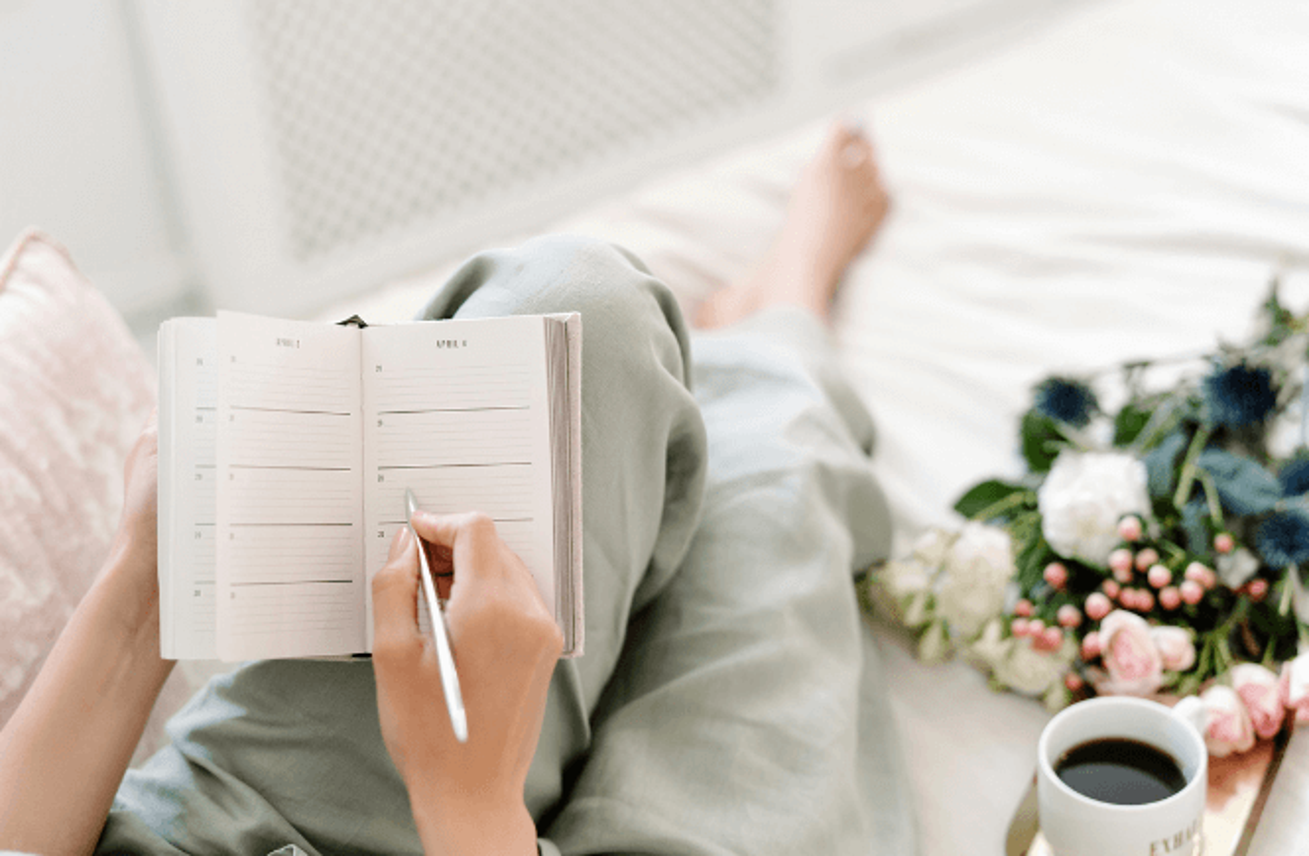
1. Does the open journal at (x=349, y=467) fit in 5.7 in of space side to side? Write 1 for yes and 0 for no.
0
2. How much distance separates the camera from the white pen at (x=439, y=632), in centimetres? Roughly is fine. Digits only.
79
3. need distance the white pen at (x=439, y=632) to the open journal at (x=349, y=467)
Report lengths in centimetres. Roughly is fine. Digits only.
14
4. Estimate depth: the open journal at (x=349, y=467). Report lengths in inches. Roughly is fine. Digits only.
35
